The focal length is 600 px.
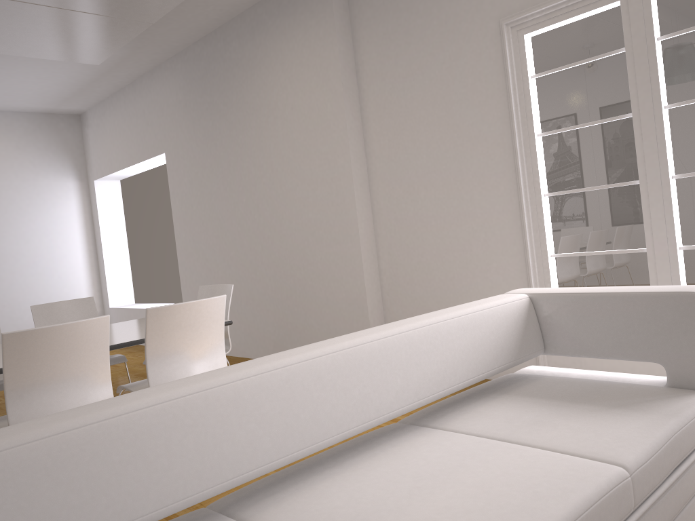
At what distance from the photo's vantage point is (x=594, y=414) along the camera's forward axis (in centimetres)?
190

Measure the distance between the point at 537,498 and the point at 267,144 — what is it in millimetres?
4900

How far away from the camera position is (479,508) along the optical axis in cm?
136

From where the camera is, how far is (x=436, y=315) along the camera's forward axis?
2148 millimetres

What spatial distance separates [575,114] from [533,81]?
0.39 meters

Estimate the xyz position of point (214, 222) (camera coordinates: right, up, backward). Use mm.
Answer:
(-1486, 287, -6706)

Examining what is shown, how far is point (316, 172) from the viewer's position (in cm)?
537

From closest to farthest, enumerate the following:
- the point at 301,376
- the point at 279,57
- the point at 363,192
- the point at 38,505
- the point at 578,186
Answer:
1. the point at 38,505
2. the point at 301,376
3. the point at 578,186
4. the point at 363,192
5. the point at 279,57

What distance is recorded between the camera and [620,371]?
3.75 metres

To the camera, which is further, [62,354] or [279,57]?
[279,57]

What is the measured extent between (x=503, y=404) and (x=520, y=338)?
35 cm

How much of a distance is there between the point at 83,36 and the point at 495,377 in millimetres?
4785

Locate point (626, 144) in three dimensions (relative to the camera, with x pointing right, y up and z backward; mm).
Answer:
(1690, 628, -3640)

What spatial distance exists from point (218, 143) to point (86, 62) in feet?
5.26

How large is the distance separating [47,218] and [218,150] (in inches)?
150

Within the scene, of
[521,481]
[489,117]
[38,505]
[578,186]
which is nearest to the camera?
[38,505]

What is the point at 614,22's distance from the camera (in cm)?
362

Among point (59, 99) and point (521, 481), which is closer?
point (521, 481)

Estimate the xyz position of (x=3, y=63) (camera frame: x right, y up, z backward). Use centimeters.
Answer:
(-378, 203, -661)

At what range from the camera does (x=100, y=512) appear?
1231 millimetres

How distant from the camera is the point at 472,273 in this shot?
14.7 feet

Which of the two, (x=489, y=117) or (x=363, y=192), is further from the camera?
(x=363, y=192)

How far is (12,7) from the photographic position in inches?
191
